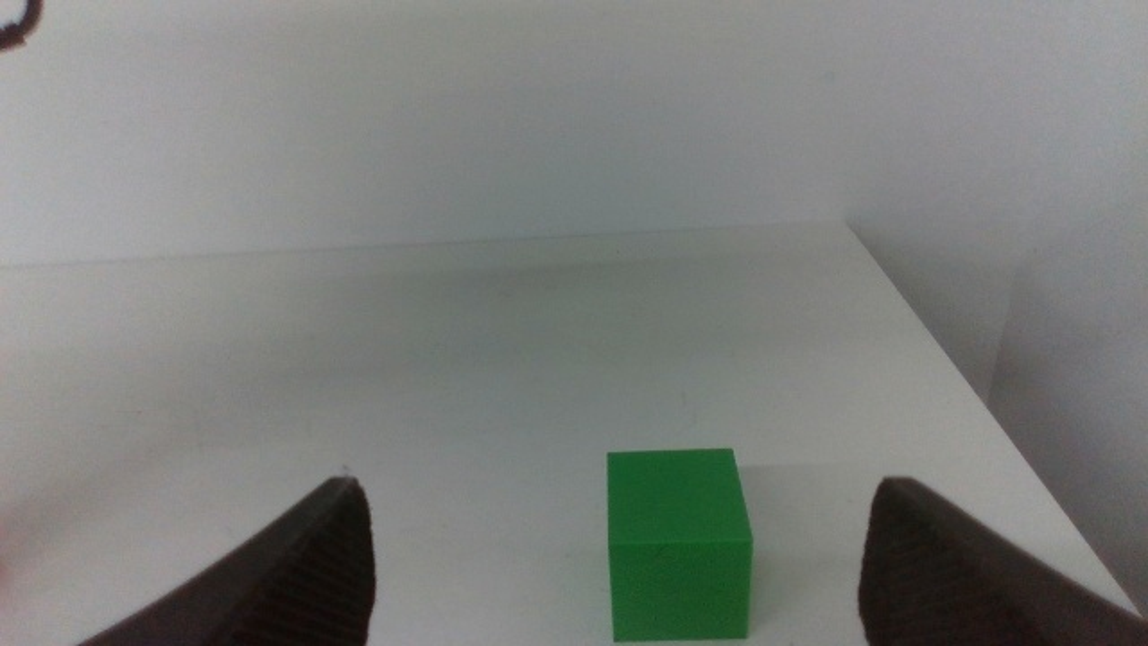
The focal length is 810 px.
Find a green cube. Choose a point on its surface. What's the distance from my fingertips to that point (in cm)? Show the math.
Where the fingertips would meet: pixel (619, 537), depth ≈ 11.9 cm
Green cube: pixel (677, 537), depth ≈ 28.7 cm
Ahead = object depth − fingertip depth = 28.7 − 11.9 = 16.8 cm
Right of the fingertips ≈ 3.0 cm
Down from the fingertips ≈ 4.5 cm
Total distance = √(ahead² + right² + down²) = √(16.8² + 3.0² + 4.5²) = 17.6 cm
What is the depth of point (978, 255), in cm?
67.1
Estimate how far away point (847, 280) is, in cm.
57.3
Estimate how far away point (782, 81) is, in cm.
59.7
